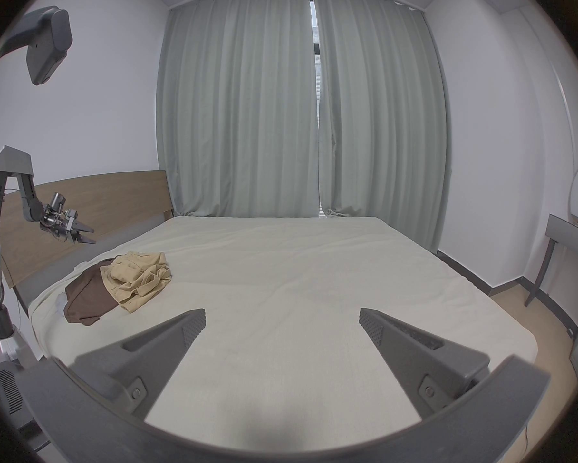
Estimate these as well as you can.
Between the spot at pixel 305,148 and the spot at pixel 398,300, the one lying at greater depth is the spot at pixel 305,148.
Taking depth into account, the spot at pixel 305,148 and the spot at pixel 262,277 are forty-four inches apart.
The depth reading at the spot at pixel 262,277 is twenty-four inches.
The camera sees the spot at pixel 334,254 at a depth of thirty-one inches.
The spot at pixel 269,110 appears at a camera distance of forty-six inches.
